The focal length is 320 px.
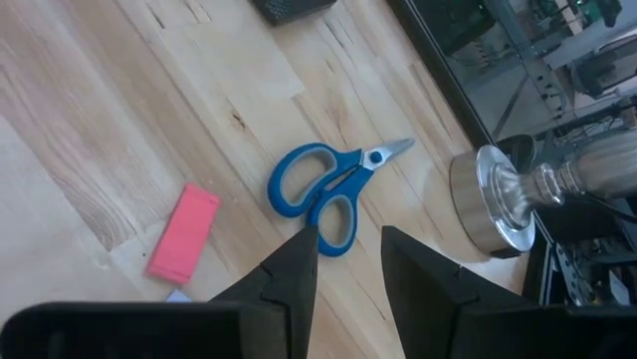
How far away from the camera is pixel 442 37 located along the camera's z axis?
2559 millimetres

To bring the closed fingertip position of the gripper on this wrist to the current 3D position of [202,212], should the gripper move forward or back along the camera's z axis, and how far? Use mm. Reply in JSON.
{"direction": "forward", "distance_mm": 59}

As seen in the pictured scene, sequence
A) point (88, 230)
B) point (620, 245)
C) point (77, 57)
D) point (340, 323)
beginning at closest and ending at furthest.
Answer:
point (88, 230) → point (77, 57) → point (340, 323) → point (620, 245)

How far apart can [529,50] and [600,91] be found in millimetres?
1287

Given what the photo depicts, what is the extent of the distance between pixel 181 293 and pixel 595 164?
354 mm

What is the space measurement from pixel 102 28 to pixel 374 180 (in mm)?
211

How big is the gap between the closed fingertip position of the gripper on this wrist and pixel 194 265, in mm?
89

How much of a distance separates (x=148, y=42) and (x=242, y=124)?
7.0cm

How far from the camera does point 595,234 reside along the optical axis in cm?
285.8

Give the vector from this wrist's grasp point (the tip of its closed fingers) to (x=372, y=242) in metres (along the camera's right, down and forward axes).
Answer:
(0.031, 0.029, 0.141)

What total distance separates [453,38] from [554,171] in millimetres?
2588

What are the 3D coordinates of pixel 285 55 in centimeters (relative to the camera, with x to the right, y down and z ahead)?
(-2.7, -10.0, 25.7)

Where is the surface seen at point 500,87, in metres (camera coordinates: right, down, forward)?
(1.926, -1.003, 3.413)

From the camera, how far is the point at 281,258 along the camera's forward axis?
0.078 meters

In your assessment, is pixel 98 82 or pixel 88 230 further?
pixel 98 82

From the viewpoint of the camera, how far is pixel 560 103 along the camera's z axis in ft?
11.252

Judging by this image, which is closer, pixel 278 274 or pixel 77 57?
pixel 278 274

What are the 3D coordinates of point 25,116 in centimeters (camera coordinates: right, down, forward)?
(-12.8, -2.8, 13.9)

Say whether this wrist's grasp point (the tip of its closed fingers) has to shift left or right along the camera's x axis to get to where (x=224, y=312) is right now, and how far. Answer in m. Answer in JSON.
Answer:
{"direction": "left", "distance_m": 0.021}

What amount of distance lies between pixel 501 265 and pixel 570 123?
3.765 metres

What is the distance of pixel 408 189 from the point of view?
0.303 meters

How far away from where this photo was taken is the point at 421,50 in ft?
1.347

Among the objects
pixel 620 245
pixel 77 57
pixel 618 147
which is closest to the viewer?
pixel 77 57

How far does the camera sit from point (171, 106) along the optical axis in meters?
0.183

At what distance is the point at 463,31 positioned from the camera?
2452mm

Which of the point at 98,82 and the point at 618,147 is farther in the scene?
the point at 618,147

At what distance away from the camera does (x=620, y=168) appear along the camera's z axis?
0.913 ft
